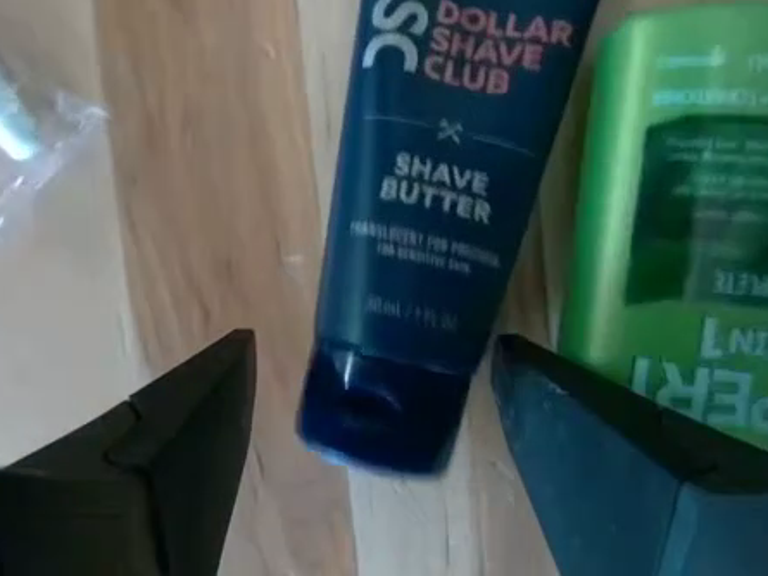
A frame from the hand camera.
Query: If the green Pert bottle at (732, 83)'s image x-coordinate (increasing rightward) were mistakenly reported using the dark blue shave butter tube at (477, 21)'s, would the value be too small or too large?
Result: Too small
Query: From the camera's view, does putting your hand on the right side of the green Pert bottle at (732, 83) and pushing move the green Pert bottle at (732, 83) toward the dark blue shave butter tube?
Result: Yes
